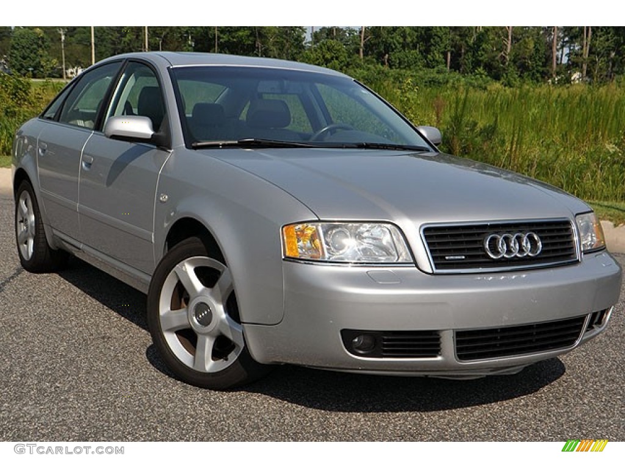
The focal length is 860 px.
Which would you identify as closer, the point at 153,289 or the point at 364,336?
the point at 364,336

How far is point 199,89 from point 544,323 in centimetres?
233

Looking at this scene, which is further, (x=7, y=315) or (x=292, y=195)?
(x=7, y=315)

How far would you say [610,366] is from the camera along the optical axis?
4.54m

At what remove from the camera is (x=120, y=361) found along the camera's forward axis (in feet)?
14.2

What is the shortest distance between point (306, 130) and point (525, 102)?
33.9ft

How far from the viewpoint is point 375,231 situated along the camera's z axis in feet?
11.2

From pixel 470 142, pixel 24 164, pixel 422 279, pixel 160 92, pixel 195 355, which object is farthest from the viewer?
pixel 470 142

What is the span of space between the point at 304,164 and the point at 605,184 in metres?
7.91

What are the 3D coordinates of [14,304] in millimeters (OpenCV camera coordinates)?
(-1876, 447, 5422)

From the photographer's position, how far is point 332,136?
4.75 metres

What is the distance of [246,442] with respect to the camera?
3.35 metres

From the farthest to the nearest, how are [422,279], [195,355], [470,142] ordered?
[470,142] → [195,355] → [422,279]

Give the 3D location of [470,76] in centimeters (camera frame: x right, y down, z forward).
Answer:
(997, -997, 5447)

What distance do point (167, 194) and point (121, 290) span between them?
186cm

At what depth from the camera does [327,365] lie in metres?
3.47

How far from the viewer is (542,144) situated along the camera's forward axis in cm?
1296

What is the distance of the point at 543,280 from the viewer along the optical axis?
138 inches

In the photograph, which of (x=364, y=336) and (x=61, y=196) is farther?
(x=61, y=196)

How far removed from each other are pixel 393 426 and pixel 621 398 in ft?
3.97

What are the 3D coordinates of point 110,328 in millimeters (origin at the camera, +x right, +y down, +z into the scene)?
(-1157, 541, 4941)

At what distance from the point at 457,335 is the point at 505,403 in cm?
69

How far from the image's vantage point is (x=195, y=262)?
391cm
